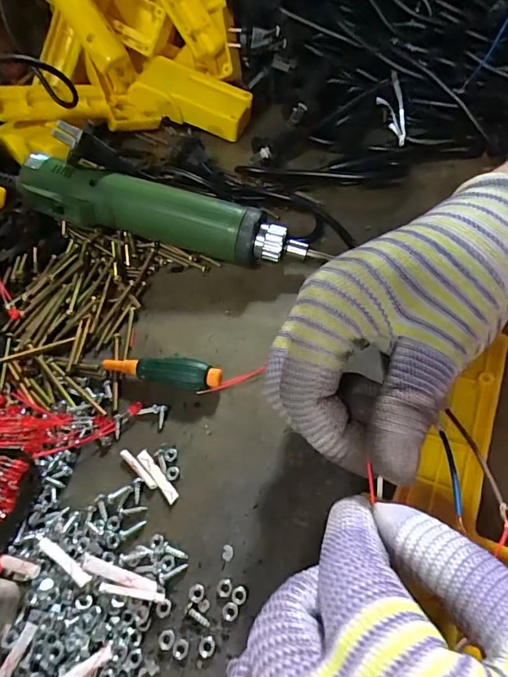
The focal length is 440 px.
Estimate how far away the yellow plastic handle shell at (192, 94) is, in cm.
42.3
